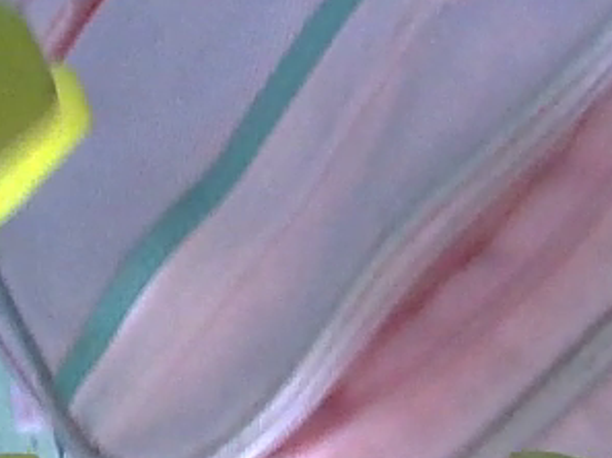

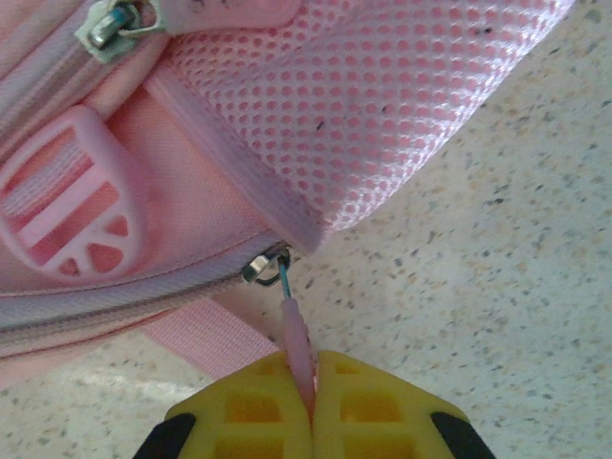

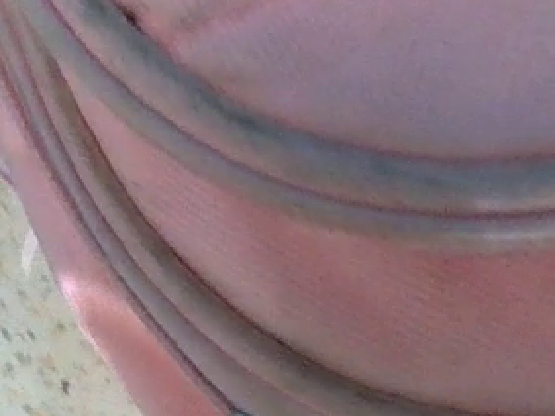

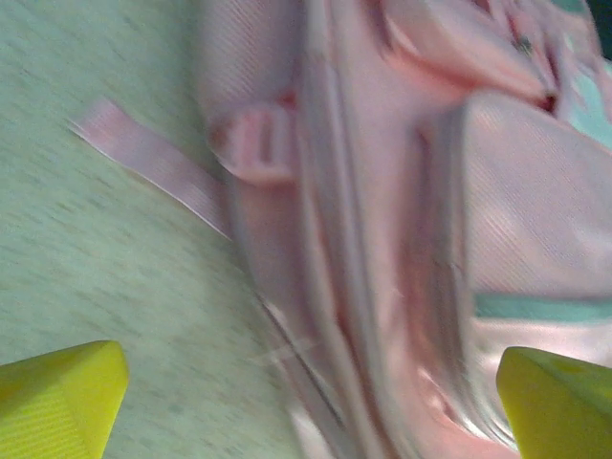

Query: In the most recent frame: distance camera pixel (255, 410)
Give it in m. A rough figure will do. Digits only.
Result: 0.21
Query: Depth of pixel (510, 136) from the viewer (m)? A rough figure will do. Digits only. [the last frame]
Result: 0.16
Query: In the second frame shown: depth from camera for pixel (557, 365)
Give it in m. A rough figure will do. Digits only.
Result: 0.15
